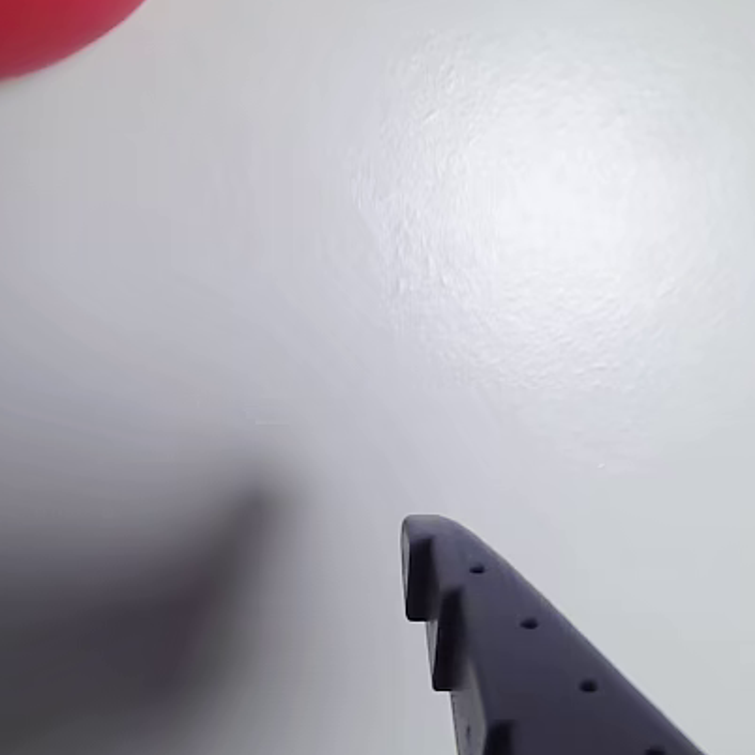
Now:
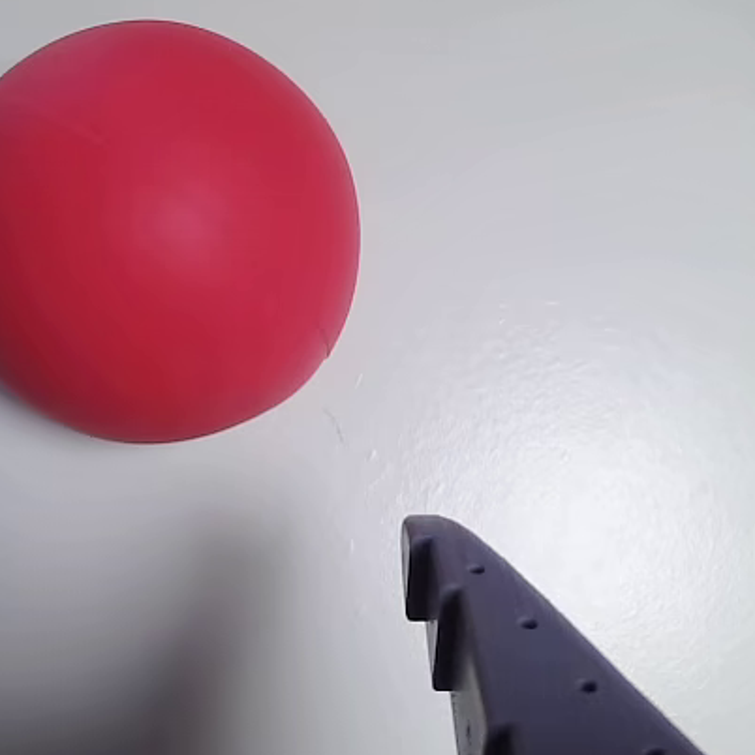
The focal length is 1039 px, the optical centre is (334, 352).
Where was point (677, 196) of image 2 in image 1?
out of view
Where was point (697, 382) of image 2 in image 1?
[610, 11]
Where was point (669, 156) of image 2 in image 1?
out of view
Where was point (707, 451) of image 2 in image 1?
[625, 85]
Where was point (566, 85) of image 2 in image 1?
out of view
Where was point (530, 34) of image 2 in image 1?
out of view
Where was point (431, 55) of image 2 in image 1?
out of view
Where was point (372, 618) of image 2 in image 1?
[254, 269]
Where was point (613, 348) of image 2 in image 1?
out of view
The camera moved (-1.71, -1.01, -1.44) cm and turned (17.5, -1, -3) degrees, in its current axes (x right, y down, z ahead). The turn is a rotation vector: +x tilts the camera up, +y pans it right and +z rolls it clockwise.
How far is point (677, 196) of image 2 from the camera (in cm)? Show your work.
Same point in image 1: out of view, so can't triangulate
Depth ~ 19.6 cm
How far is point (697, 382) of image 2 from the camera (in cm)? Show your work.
Same point in image 1: (610, 11)
Lens distortion: too large to triangulate
Depth ~ 18.6 cm
